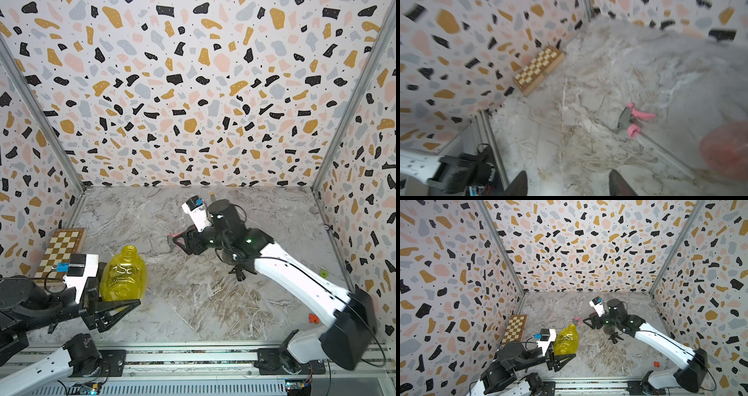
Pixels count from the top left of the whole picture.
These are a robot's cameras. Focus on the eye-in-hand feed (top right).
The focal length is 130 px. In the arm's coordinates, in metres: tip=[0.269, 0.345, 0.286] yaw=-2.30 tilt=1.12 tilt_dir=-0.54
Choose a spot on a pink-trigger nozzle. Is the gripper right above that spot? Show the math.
Pink-trigger nozzle: at (631, 121)
Spot straight below the gripper: (612, 194)
Error right in the picture ≈ 0.082 m
Error up in the picture ≈ 0.156 m
Picture right, in the arm's axes = (cos(yaw), sin(yaw)) = (cos(-2.30), sin(-2.30)) = (-0.666, -0.746)
Picture up, in the arm's axes = (-sin(yaw), cos(yaw)) = (0.746, -0.666)
Move = error right · picture right + error up · picture up = 0.082 · (-0.666, -0.746) + 0.156 · (0.746, -0.666) = (0.062, -0.165) m
Target = tip + move = (0.269, 0.345) + (0.062, -0.165) = (0.331, 0.180) m
Distance to move = √(0.062² + (-0.165)²) = 0.176 m
Lined up (within 0.02 m)? 0.176 ≥ 0.02, so no
